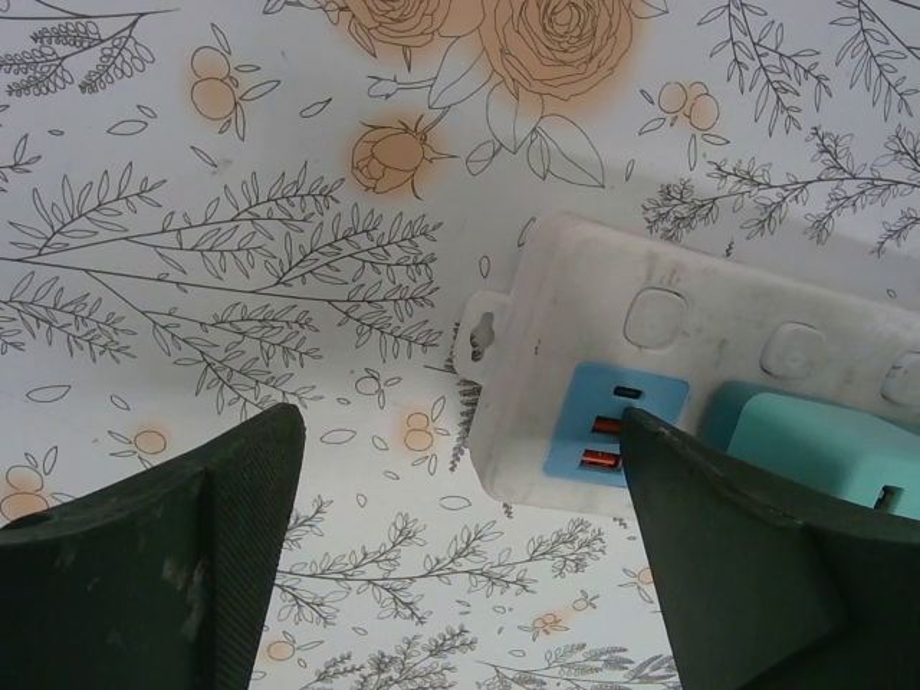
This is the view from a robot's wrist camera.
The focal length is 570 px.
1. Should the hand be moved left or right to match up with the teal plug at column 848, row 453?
Right, judging by the image.
